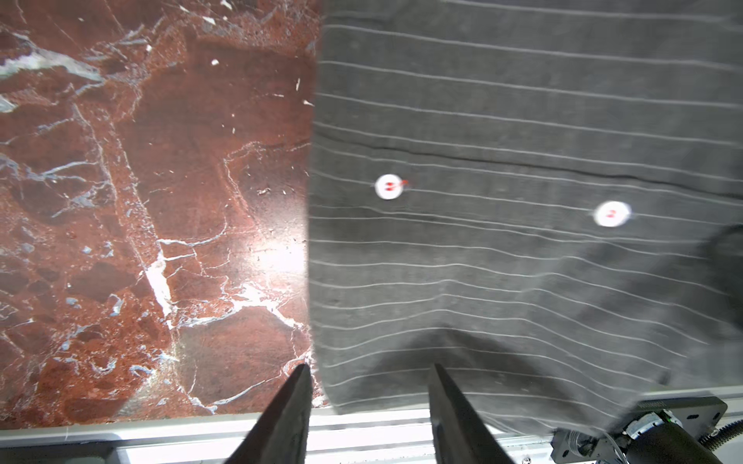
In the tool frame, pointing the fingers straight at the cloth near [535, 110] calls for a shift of 0.078 meters right and 0.081 meters up.
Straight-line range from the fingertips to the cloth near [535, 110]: 0.131 meters.
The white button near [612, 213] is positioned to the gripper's right.
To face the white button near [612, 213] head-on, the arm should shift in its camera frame up.
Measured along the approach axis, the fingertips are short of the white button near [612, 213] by 0.061 meters.
